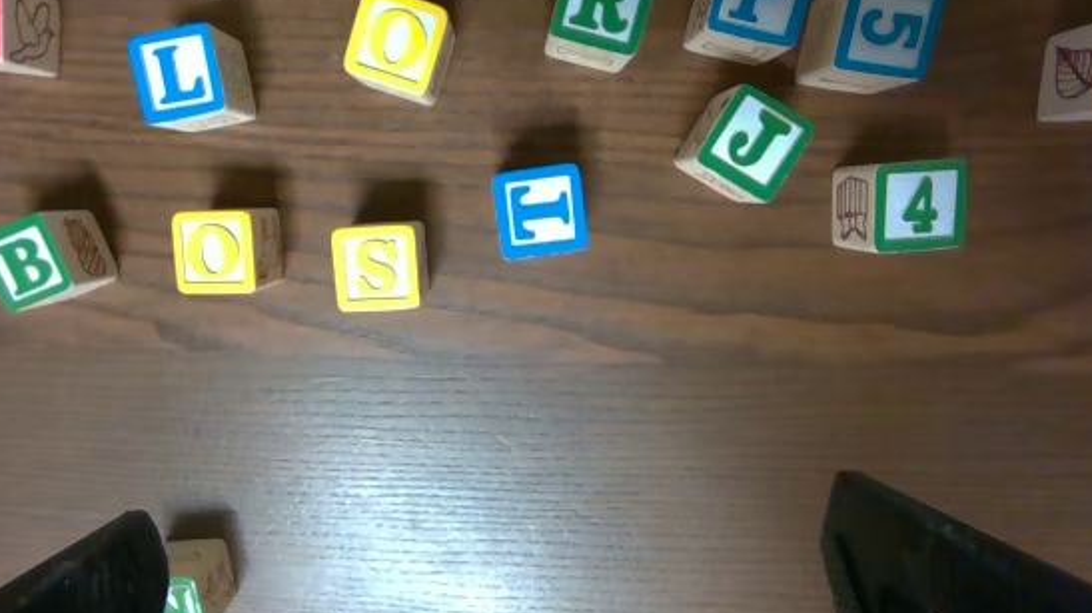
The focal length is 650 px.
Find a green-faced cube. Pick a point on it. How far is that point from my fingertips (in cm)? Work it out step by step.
Where the fingertips would meet: pixel (471, 548), depth ≈ 9.5 cm
Green-faced cube: pixel (899, 200), depth ≈ 21.8 cm
Forward = object depth - fingertip depth = 21.8 - 9.5 = 12.3 cm
Right of the fingertips ≈ 14.5 cm
Down from the fingertips ≈ -7.2 cm
Total distance = sqrt(forward^2 + right^2 + down^2) = sqrt(12.3^2 + 14.5^2 + (-7.2)^2) = 20.3 cm
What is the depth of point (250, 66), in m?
0.25
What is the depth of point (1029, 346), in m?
0.25
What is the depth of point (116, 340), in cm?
27.4
